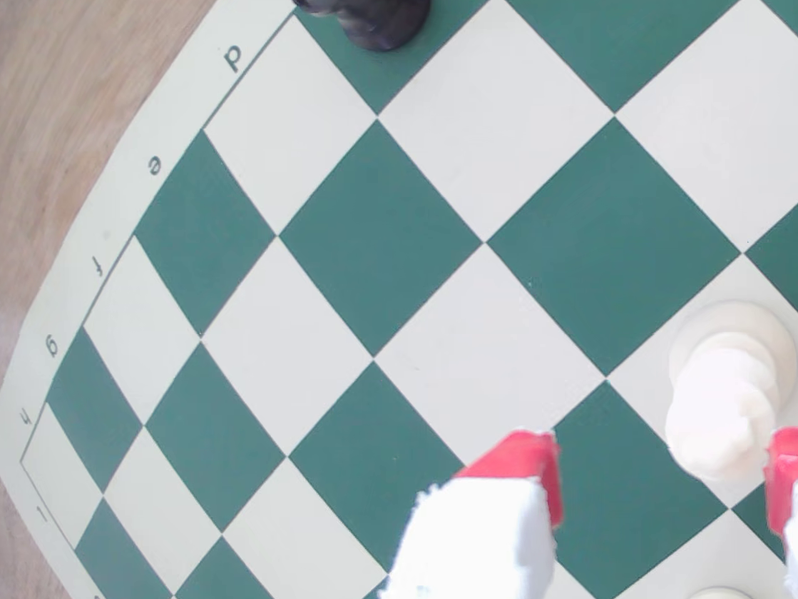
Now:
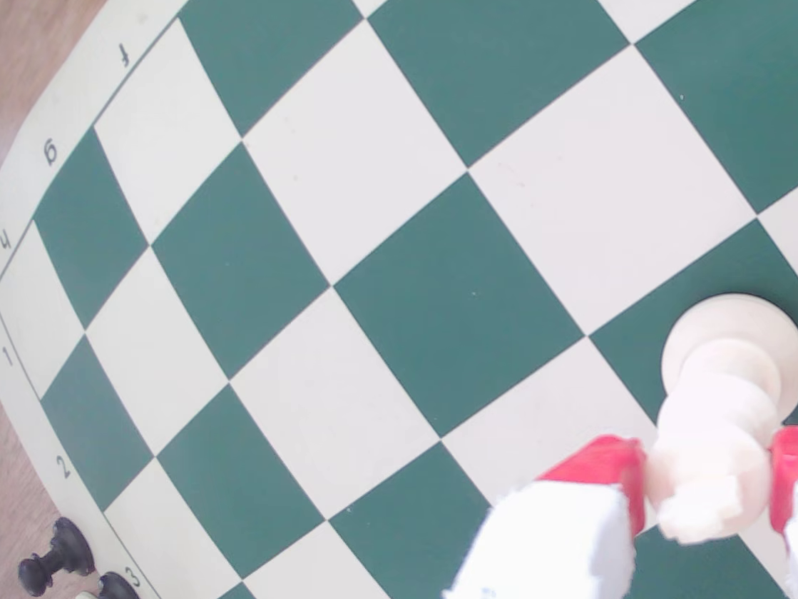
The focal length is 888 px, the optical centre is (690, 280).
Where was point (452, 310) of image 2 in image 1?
[380, 472]
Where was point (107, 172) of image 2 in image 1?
[100, 364]
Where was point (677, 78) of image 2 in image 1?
[524, 268]
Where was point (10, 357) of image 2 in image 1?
[44, 515]
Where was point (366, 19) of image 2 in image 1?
[278, 236]
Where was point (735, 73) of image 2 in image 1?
[571, 258]
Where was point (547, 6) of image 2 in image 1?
[414, 216]
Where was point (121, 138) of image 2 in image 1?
[107, 336]
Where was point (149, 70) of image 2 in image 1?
[119, 279]
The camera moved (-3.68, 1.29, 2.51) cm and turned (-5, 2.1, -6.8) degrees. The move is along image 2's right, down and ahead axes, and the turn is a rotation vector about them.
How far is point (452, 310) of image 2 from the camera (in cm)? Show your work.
Same point in image 1: (380, 472)
Lens distortion: too large to triangulate
Depth ≈ 16.1 cm
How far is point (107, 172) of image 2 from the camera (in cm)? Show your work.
Same point in image 1: (100, 364)
Lens distortion: too large to triangulate
Depth ≈ 16.3 cm
